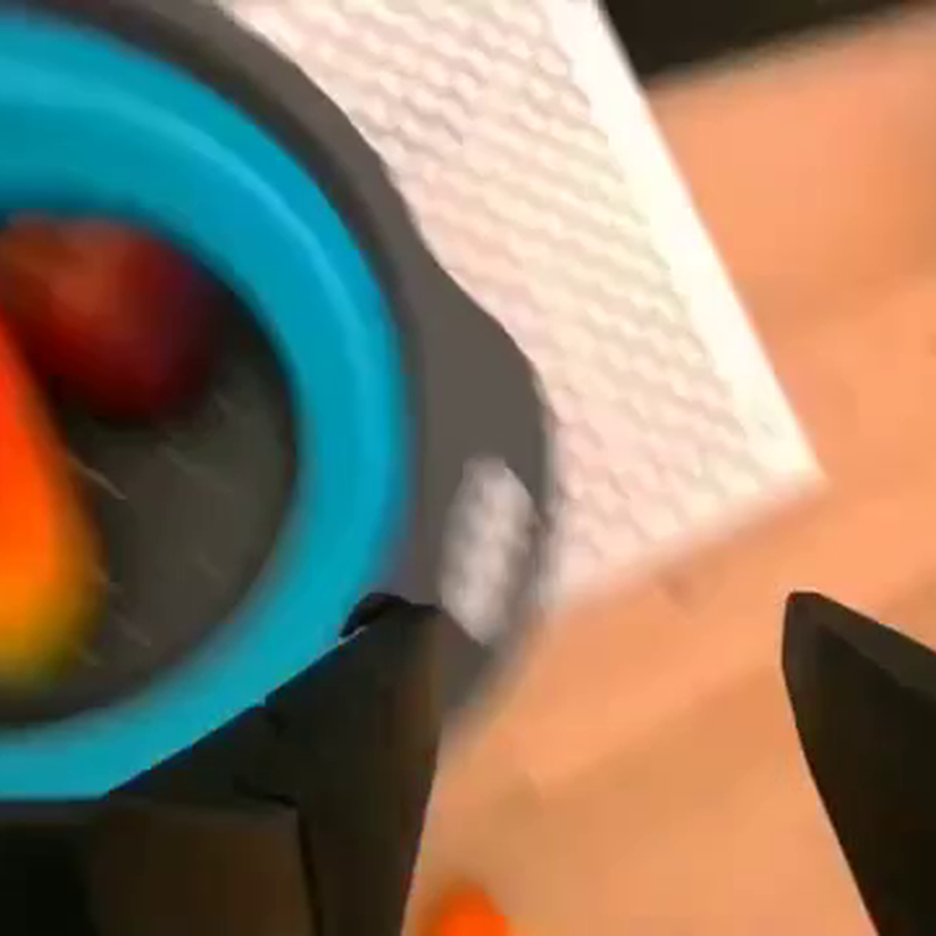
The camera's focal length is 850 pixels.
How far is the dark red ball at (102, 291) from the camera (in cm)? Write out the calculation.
Real span ≈ 4.9 cm
Endpoints: (97, 414), (105, 222)
Apparent span = √((105 − 97)² + (414 − 222)²) = 192 px
Depth = focal length × real span / apparent span = 850 × 4.9 / 192 = 21.7 cm
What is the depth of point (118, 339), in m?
0.208
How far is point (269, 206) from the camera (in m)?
0.199
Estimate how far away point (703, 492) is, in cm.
27.3
